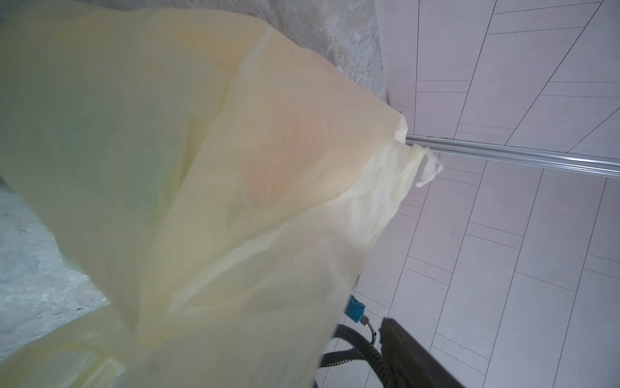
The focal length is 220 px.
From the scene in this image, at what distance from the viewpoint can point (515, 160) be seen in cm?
66.1

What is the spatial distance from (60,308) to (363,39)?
1.677 ft

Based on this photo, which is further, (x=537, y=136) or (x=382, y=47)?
(x=537, y=136)

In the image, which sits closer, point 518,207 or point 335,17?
point 335,17

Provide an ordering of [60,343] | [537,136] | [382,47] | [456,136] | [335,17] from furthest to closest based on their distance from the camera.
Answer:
[456,136] → [537,136] → [382,47] → [335,17] → [60,343]

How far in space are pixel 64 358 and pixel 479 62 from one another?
0.743 m

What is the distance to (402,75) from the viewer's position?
1.882 feet

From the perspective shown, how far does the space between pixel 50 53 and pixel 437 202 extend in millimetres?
864

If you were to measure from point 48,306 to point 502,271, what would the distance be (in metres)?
0.880

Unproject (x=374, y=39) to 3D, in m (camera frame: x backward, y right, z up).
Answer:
(-0.433, 0.143, 0.301)

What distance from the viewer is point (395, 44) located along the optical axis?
0.507 metres

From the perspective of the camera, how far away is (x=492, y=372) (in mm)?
562

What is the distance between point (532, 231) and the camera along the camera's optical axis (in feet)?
1.993

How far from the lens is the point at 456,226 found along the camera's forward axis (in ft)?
2.289

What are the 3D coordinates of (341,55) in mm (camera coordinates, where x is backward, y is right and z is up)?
(-358, 65, 225)

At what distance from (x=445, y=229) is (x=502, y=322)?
0.861 feet

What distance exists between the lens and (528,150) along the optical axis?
63.5 cm

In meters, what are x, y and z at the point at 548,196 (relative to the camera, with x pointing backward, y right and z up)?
(-0.610, 0.695, 0.014)

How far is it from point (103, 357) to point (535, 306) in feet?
2.846

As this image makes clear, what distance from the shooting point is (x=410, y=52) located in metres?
0.512

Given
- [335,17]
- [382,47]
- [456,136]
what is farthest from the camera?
[456,136]

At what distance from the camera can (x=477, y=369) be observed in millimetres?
577

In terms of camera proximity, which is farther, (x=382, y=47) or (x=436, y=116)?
(x=436, y=116)
